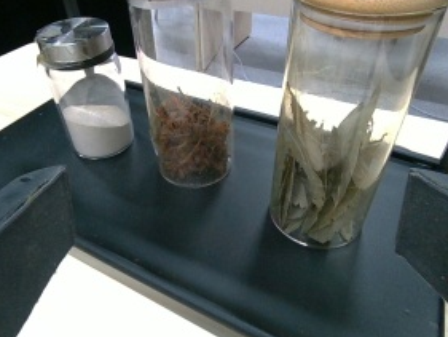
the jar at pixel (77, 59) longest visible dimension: 113 mm
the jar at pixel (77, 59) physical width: 58 mm
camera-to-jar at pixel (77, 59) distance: 251 mm
